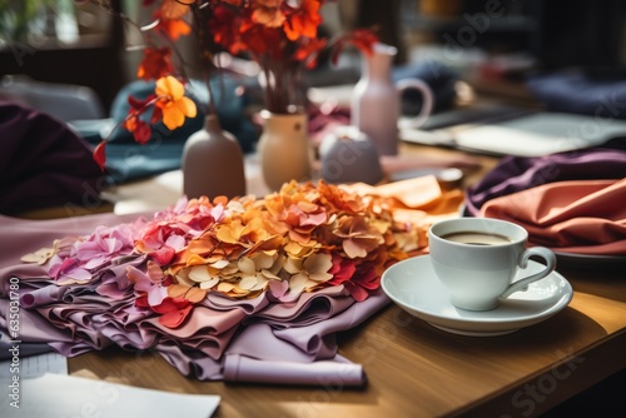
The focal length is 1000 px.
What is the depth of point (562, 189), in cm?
101.0
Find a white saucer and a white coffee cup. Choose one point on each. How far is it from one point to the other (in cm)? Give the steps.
White saucer: at (458, 321), depth: about 82.6 cm
White coffee cup: at (483, 260), depth: about 83.9 cm
Difference across the image: about 5.4 cm
Depth difference = 83.9 - 82.6 = 1.3 cm
Total distance = sqrt(difference across the image^2 + depth difference^2) = sqrt(5.4^2 + 1.3^2) = 5.6 cm
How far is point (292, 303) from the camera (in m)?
0.872
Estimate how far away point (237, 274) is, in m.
0.891
